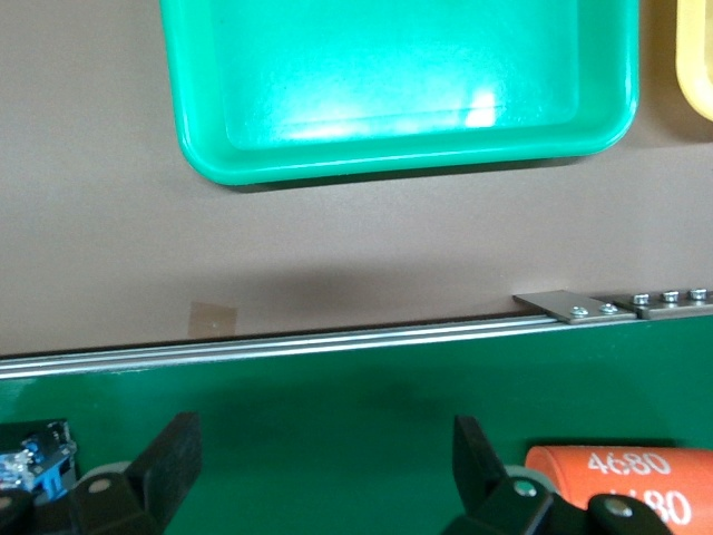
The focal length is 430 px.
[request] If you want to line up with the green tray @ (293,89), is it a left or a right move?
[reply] Left.
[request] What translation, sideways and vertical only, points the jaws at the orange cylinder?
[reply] 148 millimetres right / 35 millimetres down.
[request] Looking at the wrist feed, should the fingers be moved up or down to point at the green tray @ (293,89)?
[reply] Up.
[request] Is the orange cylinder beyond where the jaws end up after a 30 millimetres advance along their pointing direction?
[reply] No.
